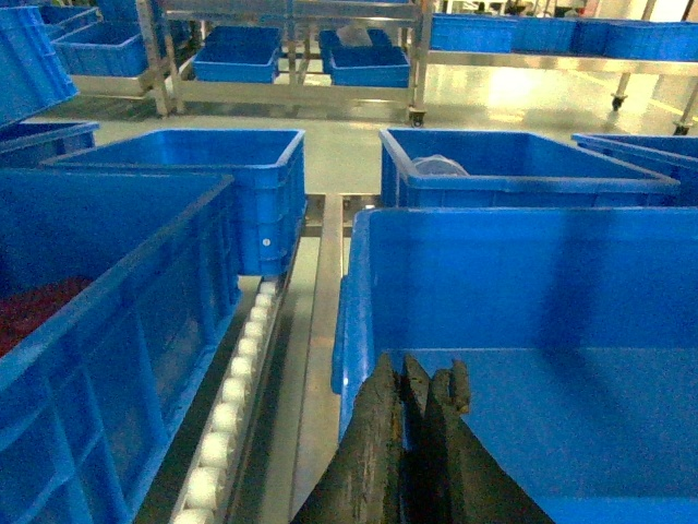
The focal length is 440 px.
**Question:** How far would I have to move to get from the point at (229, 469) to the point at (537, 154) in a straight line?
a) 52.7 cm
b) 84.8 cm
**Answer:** b

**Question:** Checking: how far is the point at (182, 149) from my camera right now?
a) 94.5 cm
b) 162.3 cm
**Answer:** a

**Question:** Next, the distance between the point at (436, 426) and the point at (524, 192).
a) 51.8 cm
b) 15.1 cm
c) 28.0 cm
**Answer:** a

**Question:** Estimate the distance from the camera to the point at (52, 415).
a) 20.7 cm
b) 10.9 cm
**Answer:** a

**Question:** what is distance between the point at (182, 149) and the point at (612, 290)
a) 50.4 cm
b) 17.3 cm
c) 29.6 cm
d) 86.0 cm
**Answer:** d

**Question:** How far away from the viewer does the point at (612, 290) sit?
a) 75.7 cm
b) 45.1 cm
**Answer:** b

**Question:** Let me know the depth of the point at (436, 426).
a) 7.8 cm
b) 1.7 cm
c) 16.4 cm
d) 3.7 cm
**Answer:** a

